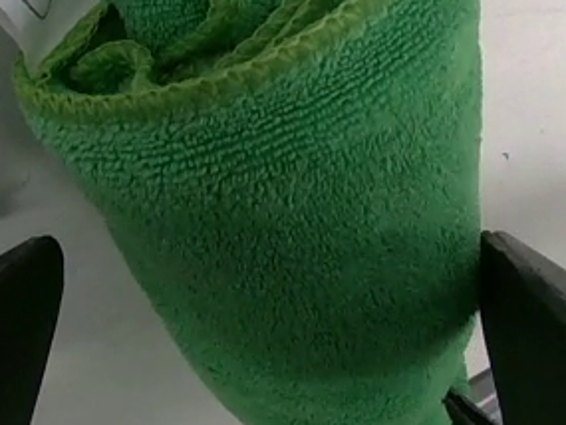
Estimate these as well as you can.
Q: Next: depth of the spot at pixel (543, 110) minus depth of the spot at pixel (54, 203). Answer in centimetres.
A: 10.5 centimetres
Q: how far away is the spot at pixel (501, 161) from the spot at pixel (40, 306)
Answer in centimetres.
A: 18.3 centimetres
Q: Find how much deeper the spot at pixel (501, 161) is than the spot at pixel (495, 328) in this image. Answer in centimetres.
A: 13.6 centimetres
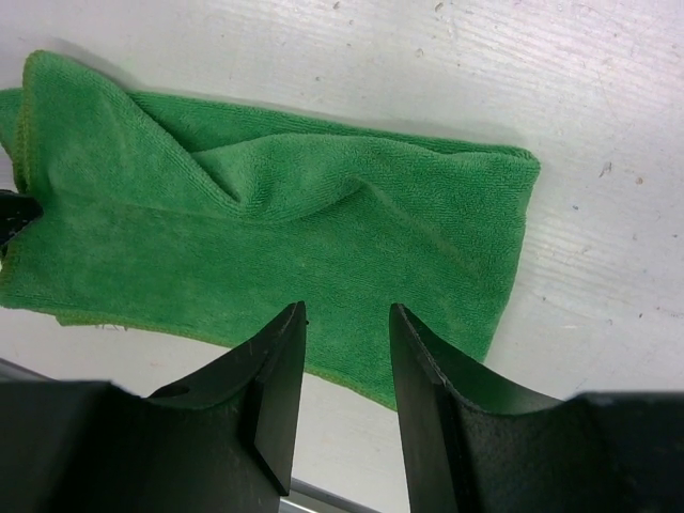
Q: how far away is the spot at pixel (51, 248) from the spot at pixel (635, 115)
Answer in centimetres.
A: 30.5 centimetres
